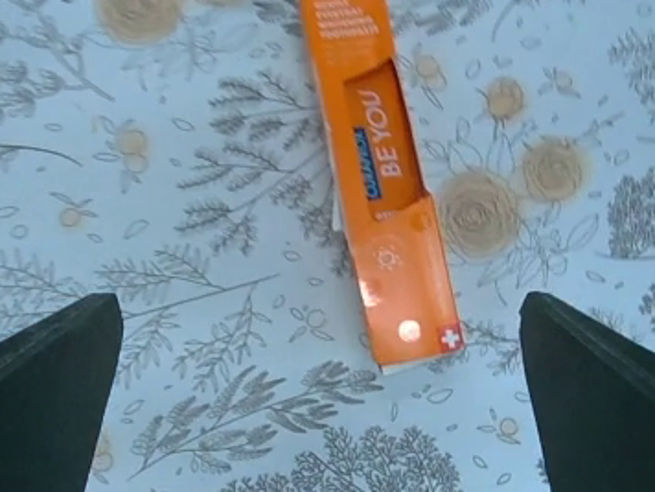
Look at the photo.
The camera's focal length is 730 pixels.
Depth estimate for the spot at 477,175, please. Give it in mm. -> approx. 327 mm
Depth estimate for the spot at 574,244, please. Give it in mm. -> approx. 326 mm
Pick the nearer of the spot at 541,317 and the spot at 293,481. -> the spot at 541,317
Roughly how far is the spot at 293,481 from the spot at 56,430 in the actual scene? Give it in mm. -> approx. 205 mm
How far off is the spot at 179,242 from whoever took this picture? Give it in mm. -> approx. 317 mm
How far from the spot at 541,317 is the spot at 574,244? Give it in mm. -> approx. 204 mm
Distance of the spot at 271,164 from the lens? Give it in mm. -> approx. 323 mm
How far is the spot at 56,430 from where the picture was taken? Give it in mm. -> approx. 115 mm
